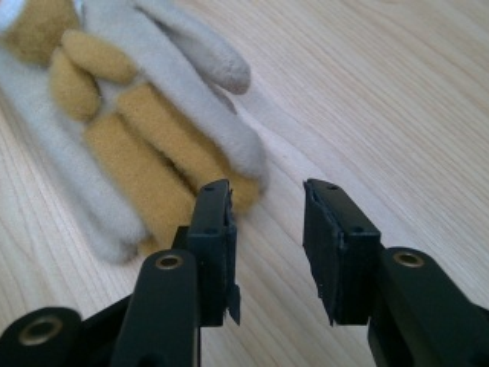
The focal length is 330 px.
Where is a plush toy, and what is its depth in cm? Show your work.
Location: (112, 69)
Endpoints: (40, 142), (219, 36)
Span in the image = sqrt((219 - 40)**2 + (142 - 36)**2) = 208 px
Real span ~ 8.9 cm
Distance from the camera = focal length * real span / span in the image = 330 * 8.9 / 208 = 14.1 cm
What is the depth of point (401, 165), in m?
0.16
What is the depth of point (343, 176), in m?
0.16
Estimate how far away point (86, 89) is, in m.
0.13
